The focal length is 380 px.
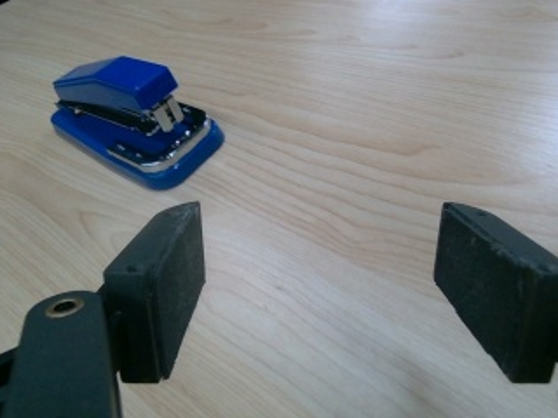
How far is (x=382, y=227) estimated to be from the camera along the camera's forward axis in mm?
174

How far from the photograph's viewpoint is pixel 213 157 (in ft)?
0.75

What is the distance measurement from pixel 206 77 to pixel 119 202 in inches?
5.03

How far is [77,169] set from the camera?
247 millimetres

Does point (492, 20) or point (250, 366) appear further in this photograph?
point (492, 20)

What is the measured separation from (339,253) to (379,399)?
0.06 m

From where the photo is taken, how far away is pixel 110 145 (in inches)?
9.08

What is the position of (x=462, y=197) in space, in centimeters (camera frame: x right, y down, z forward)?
(8.7, -0.5, 17.6)

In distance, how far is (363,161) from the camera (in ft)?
0.67

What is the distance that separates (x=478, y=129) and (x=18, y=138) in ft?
1.03

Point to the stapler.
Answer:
(135, 119)

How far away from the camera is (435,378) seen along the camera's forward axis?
0.424 feet

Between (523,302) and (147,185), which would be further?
(147,185)

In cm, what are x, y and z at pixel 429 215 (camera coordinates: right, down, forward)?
(7.0, 0.3, 17.3)

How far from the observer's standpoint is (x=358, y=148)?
0.21 m

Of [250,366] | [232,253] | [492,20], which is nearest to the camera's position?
[250,366]

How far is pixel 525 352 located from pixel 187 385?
0.12m

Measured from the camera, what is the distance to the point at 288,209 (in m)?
0.19
